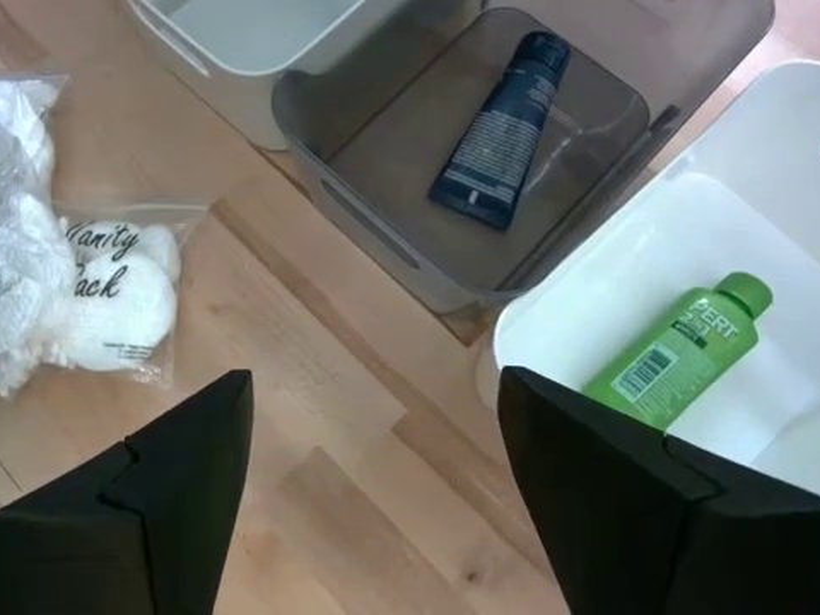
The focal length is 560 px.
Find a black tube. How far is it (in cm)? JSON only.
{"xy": [499, 127], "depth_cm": 29.3}
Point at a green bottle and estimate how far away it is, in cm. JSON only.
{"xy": [689, 349], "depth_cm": 24.9}
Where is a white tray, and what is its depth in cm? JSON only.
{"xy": [815, 222], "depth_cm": 27.3}
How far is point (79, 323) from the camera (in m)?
0.27
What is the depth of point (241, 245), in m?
0.31
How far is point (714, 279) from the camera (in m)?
0.29
